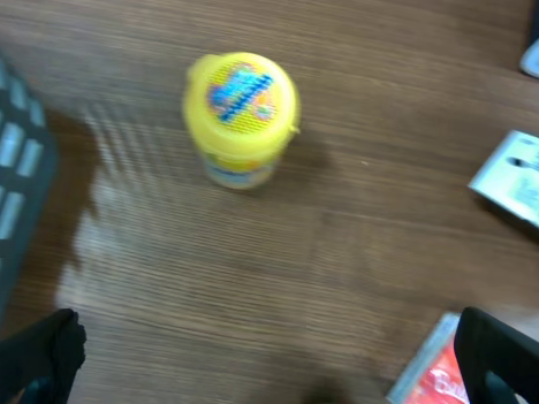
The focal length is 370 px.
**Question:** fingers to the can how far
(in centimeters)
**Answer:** 11.5 cm

